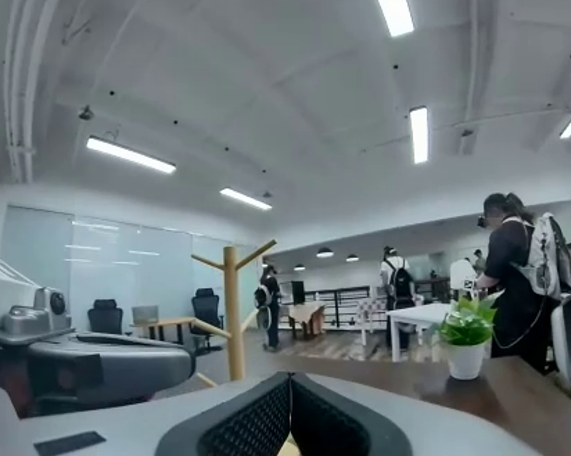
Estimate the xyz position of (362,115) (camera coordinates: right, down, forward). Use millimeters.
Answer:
(1206, -1854, 3188)

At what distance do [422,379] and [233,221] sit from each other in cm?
518.4

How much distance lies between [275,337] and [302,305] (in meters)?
0.787

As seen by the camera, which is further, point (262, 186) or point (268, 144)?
point (262, 186)

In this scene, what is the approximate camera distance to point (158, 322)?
95.27 inches

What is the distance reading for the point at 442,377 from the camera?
1.240 feet

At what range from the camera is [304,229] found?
5226 millimetres

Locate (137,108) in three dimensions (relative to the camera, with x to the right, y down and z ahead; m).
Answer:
(-2.149, -1.840, 2.656)

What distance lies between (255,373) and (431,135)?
4.319 m

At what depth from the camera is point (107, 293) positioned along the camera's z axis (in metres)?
2.571

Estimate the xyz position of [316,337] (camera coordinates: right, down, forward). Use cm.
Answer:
(62.2, 218.1, 378.3)

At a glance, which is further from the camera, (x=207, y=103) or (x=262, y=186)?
(x=262, y=186)

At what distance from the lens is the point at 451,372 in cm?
37.6

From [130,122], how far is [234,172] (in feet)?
7.066

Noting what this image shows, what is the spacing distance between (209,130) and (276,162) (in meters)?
1.489

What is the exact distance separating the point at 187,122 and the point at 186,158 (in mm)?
855

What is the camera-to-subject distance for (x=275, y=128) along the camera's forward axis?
349.9 centimetres

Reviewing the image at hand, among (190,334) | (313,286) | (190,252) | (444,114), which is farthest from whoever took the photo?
(313,286)

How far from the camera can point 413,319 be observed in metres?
1.315

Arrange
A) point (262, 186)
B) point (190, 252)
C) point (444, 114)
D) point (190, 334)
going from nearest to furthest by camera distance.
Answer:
point (444, 114) → point (190, 334) → point (190, 252) → point (262, 186)

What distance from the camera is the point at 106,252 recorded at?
2752 millimetres

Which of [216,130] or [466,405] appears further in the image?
[216,130]

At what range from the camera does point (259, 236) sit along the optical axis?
5.919 metres
